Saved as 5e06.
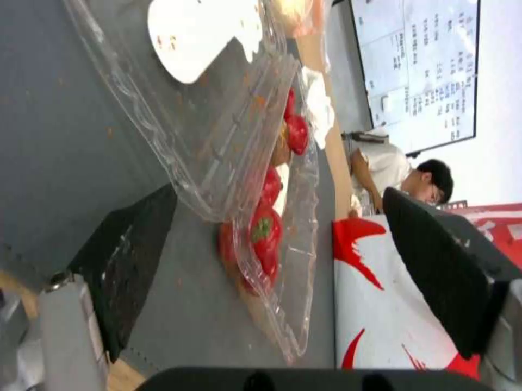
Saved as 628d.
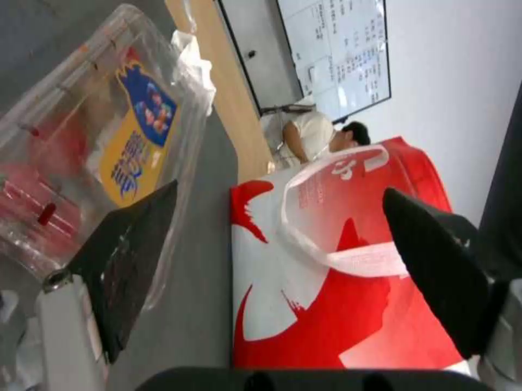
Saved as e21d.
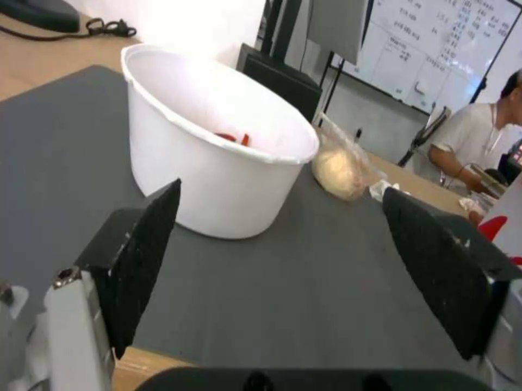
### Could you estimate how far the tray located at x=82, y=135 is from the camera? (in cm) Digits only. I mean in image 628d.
20.3

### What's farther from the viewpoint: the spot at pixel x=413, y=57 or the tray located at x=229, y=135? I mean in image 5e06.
spot at pixel x=413, y=57

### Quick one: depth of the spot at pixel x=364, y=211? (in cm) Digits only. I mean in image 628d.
28.9

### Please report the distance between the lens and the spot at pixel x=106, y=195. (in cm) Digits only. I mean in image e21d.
25.5

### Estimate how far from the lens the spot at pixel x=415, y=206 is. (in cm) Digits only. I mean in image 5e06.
10.4

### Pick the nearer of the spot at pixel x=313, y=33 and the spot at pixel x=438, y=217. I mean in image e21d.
spot at pixel x=438, y=217

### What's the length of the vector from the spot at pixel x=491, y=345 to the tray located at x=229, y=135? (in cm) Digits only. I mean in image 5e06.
15.6

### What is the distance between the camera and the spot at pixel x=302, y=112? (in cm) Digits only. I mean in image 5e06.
36.9

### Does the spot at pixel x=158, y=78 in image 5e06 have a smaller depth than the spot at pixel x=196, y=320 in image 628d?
yes

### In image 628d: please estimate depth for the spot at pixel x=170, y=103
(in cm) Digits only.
33.3

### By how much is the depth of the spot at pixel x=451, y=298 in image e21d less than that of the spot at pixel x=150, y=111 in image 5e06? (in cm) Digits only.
3.9

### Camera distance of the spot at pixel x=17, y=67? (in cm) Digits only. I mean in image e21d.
35.8

